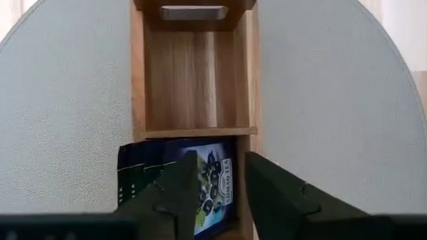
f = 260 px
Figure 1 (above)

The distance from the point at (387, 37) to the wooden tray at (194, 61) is 165 millimeters.
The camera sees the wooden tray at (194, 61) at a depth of 197 millimeters.
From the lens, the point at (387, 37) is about 225 millimeters away.
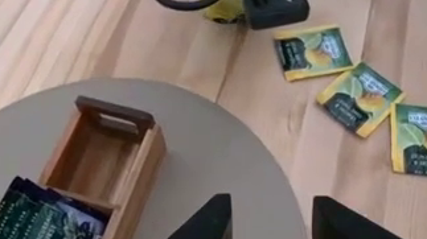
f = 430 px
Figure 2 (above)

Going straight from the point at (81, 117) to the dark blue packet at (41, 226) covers 103 millimeters.
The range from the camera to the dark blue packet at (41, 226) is 330 millimeters.
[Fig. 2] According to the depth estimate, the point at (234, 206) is 392 millimeters from the camera.
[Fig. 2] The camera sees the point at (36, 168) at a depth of 420 millimeters.
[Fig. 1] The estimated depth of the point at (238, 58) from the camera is 178 millimeters.
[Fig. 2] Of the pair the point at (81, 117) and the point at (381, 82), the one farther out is the point at (381, 82).
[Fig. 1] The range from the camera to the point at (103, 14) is 196 millimeters.
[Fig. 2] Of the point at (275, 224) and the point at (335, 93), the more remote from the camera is the point at (335, 93).
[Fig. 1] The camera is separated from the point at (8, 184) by 189 millimeters.
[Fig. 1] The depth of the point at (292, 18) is 215 millimeters.
